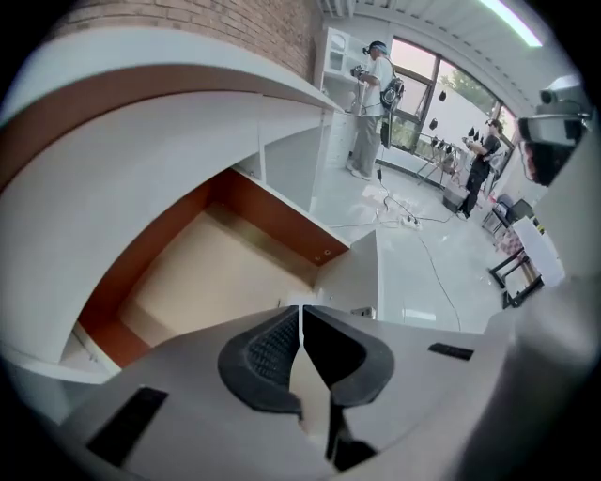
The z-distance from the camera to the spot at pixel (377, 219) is 116.3cm.
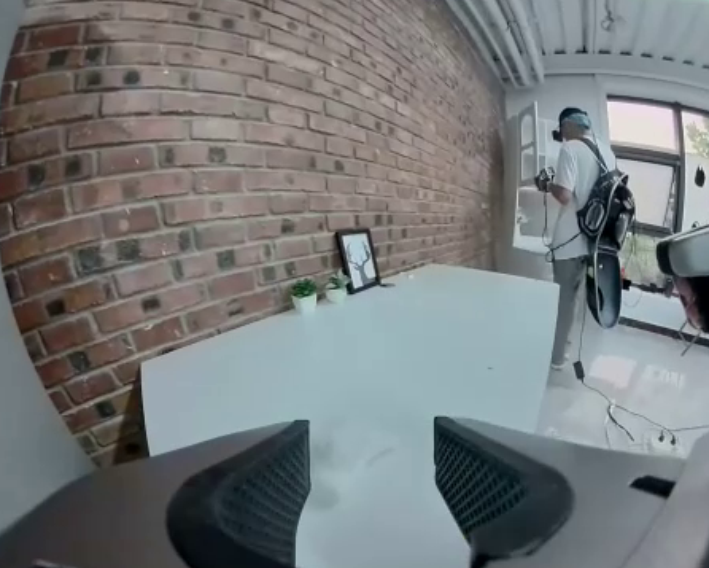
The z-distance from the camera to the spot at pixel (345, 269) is 74.7cm.
